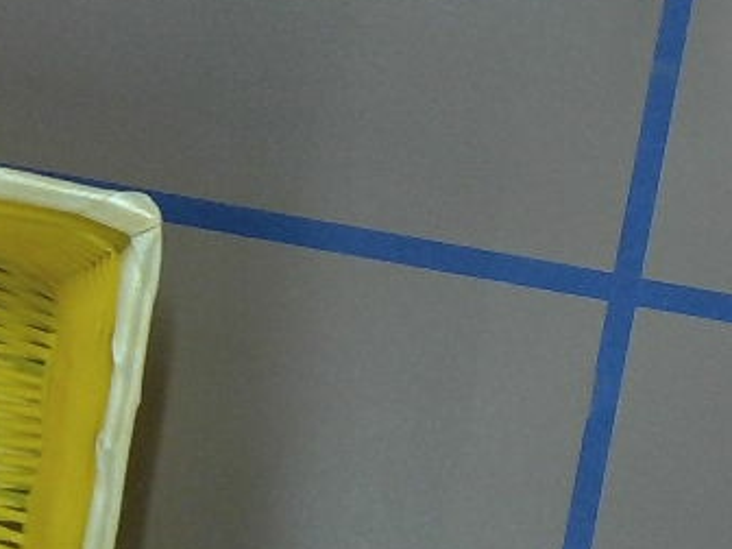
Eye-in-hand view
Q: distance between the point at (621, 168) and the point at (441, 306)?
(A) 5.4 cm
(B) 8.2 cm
B
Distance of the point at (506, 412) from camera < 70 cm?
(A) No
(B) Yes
B
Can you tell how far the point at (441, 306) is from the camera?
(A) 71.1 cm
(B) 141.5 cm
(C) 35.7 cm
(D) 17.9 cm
C
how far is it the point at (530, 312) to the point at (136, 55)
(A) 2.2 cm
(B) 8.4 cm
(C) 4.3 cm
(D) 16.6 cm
D
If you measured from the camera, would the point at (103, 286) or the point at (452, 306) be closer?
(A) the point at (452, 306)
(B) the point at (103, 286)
B
